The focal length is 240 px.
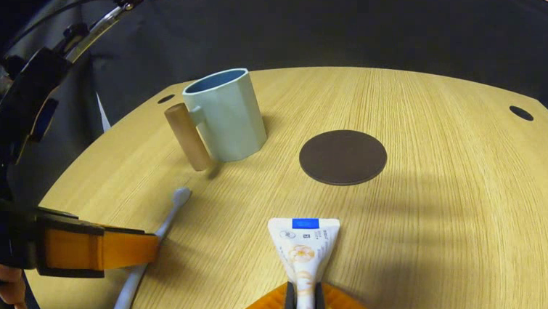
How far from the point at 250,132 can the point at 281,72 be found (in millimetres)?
306

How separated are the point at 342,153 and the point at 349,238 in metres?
0.102

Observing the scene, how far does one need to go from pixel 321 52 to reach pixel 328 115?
0.835 ft

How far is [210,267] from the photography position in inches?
6.08

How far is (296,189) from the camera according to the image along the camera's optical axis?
0.654 feet

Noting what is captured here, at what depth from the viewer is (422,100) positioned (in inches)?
11.09

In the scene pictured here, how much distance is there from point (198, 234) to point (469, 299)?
0.728ft

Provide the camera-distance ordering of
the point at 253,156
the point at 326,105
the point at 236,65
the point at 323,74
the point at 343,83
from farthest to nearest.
the point at 236,65 > the point at 323,74 > the point at 343,83 > the point at 326,105 > the point at 253,156

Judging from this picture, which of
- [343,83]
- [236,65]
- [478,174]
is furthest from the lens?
[236,65]

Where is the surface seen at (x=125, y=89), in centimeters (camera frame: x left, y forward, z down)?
(48.7, 61.7, -25.7)

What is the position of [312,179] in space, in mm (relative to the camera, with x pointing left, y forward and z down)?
(-34, 205, 25)

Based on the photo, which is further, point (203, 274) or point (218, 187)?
point (218, 187)

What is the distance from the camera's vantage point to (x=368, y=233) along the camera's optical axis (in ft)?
0.483

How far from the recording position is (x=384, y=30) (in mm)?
354

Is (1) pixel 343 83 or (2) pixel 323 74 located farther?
(2) pixel 323 74

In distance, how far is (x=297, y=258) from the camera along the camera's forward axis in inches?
4.91

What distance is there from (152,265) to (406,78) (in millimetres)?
485

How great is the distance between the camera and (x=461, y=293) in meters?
0.086

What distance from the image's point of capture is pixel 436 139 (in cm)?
21.0

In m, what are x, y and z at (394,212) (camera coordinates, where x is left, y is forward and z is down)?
(-0.092, 0.155, 0.049)

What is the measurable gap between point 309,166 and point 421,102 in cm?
20.9

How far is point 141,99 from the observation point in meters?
0.662
